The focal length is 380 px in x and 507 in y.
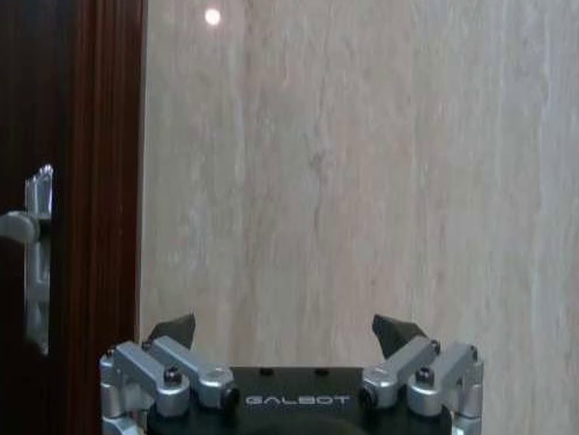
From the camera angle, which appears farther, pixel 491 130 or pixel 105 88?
pixel 491 130

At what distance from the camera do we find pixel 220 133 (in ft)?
1.035

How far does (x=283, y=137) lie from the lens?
1.067ft

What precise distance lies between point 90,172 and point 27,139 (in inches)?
6.25

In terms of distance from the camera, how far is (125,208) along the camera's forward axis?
11.03 inches

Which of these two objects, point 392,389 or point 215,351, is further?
point 215,351

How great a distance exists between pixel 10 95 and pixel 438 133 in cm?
43.1

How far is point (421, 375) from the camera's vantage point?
5.29 inches

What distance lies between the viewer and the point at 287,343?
330mm

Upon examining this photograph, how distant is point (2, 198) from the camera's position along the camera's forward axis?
0.370m

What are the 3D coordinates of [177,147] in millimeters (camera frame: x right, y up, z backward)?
(-95, 45, -309)

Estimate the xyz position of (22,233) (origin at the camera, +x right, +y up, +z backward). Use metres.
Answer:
(-0.251, -0.011, -0.334)

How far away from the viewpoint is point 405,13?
13.48 inches

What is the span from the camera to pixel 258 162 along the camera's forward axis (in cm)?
32.2

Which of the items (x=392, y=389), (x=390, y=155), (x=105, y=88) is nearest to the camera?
(x=392, y=389)

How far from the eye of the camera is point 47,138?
0.376 metres

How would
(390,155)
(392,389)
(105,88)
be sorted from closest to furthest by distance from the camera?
(392,389), (105,88), (390,155)

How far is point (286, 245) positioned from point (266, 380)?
0.633 ft

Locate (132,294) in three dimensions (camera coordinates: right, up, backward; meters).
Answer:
(-0.123, -0.045, -0.285)

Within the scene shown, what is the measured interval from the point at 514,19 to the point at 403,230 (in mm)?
186

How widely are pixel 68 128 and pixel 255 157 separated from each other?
0.152 meters

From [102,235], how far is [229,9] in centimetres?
17.5

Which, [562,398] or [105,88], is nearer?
[105,88]
